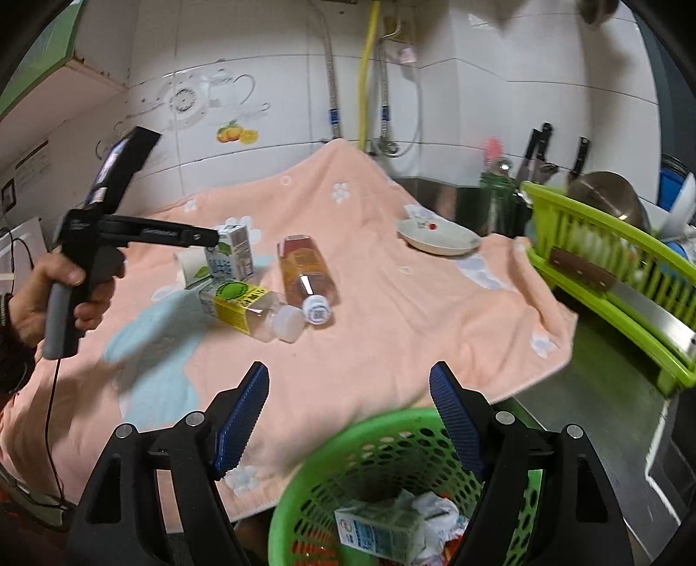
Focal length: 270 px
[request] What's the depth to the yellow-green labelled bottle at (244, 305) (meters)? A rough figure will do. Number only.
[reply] 0.30
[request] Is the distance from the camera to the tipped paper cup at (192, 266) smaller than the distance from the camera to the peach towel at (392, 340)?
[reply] no
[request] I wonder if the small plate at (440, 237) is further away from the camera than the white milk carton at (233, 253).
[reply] yes
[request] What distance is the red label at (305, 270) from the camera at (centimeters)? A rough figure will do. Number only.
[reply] 32
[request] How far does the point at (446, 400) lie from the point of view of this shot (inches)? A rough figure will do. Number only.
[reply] 4
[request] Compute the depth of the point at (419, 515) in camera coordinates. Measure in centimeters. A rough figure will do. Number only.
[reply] 23
